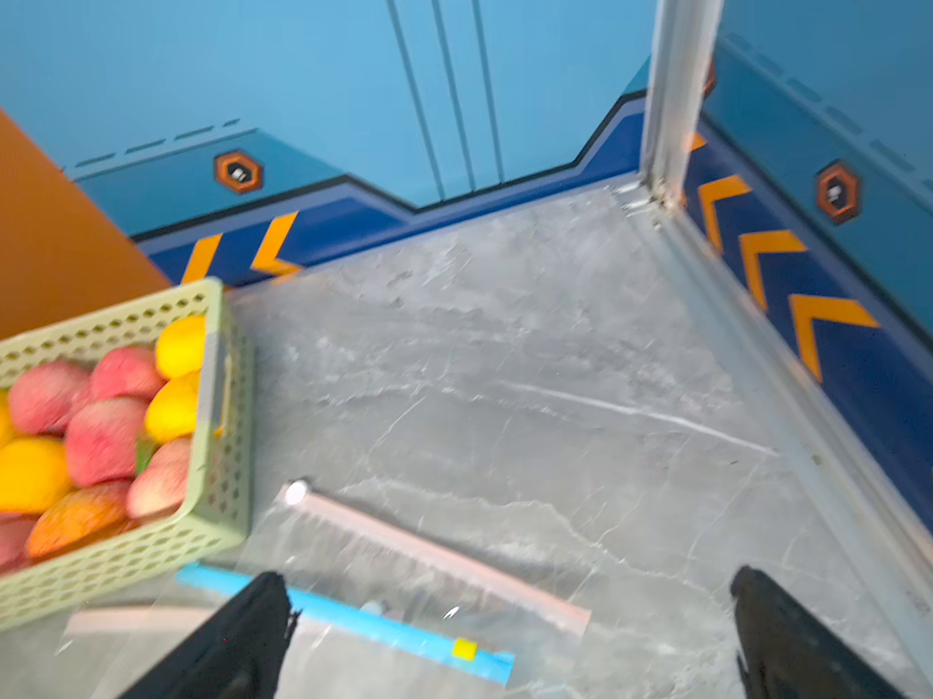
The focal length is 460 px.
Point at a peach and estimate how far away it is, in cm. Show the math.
Position in the image: (106, 431)
Edges: (102, 401), (112, 479)
Span in pixels = √((112 - 102)² + (479 - 401)²) = 79 px
Actual span ≈ 5.8 cm
Depth = focal length · actual span / span in pixels = 460 · 5.8 / 79 = 33.8 cm
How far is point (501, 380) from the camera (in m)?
0.416
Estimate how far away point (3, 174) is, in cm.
40.1
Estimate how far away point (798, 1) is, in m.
0.338
